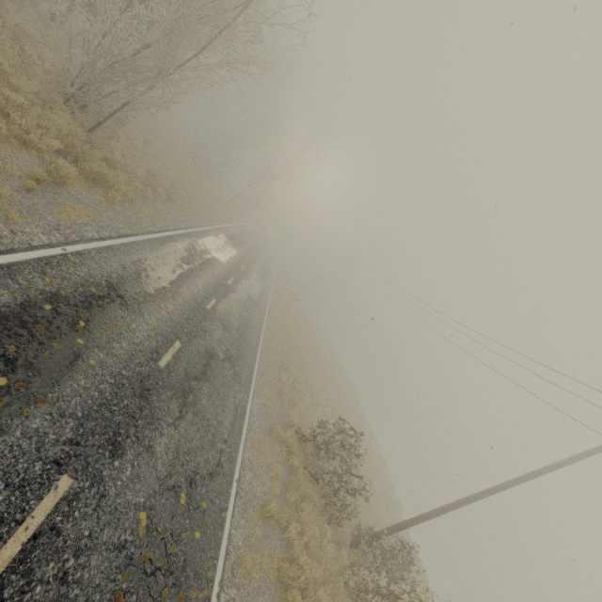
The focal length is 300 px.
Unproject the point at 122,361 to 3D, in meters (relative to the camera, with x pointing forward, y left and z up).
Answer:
(6.80, 4.03, -1.37)

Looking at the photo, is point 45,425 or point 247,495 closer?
point 45,425

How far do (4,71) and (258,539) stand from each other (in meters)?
16.0

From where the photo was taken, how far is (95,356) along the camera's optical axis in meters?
6.21

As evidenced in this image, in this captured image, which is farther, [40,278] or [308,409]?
[308,409]

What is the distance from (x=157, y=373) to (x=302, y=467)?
725cm

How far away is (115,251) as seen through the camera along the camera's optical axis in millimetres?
9219

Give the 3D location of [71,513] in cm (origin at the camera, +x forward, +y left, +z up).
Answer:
(430, 327, -303)

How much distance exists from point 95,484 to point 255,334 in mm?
12058

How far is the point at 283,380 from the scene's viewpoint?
16.8 m

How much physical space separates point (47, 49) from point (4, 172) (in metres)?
10.5

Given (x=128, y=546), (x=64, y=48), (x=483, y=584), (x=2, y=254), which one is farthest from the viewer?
(x=483, y=584)

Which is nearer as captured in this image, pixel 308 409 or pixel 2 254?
pixel 2 254

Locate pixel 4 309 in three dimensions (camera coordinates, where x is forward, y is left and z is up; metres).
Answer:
(5.16, 5.09, -0.15)

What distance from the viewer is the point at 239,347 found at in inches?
532

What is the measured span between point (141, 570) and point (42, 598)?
1.46m

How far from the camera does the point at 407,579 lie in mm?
10586

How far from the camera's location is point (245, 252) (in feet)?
91.7

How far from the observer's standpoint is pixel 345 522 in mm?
12266

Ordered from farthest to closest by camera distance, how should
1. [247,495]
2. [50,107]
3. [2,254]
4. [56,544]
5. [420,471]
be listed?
[420,471], [50,107], [247,495], [2,254], [56,544]
